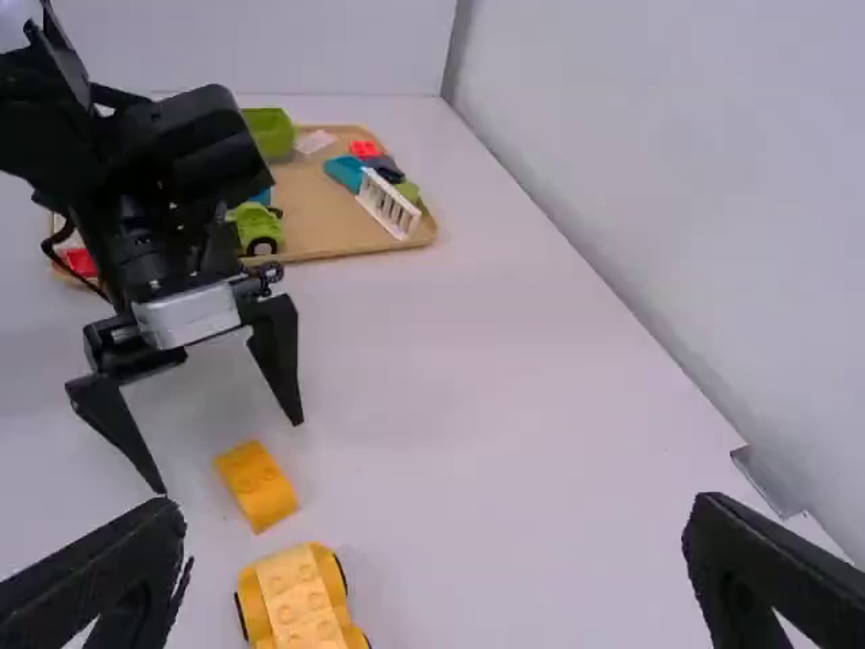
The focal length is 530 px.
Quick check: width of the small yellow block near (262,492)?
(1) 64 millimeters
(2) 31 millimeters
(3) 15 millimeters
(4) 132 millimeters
2
